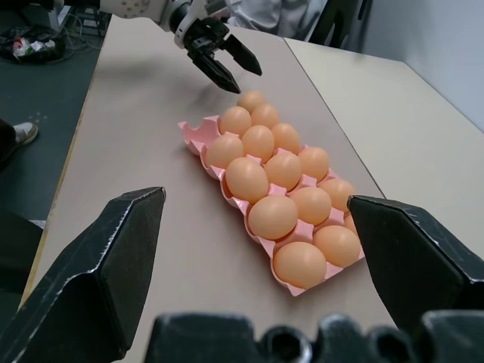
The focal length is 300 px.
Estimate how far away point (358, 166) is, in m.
0.436
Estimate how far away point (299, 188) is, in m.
0.321
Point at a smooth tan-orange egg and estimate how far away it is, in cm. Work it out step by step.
Pixel: (338, 243)
Edges: (324, 227), (353, 262)
Size in the image = √((353 - 324)² + (262 - 227)²) = 45 px
Physical size ≈ 4.0 cm
Distance from the camera = focal length × physical size / size in the image = 300 × 4.0 / 45 = 26.7 cm
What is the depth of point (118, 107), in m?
0.382
